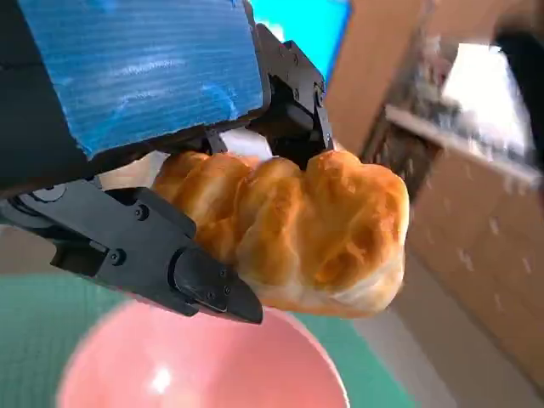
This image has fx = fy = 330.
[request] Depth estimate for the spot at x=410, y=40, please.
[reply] 2.64 m.
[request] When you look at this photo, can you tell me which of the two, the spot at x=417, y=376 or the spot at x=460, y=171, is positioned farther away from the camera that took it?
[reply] The spot at x=460, y=171.
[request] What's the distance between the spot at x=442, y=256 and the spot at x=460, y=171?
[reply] 0.57 m.
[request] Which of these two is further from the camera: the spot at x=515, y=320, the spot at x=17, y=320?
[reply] The spot at x=515, y=320.
